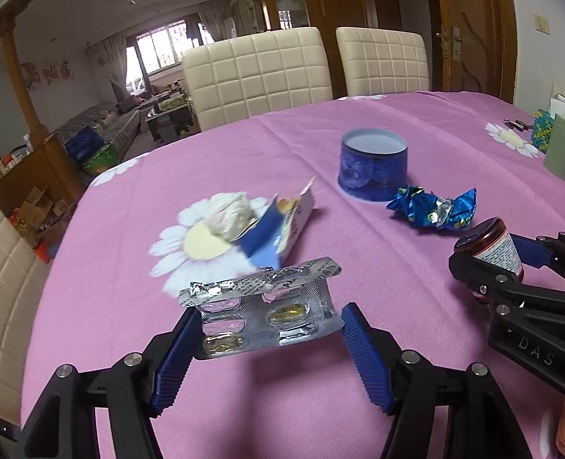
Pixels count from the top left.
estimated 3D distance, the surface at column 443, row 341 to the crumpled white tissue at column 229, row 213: 20 cm
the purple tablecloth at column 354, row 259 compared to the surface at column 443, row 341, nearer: the surface at column 443, row 341
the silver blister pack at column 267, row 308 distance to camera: 12 cm
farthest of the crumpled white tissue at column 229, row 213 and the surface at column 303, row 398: the crumpled white tissue at column 229, row 213
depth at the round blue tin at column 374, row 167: 23 cm
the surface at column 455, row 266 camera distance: 14 cm
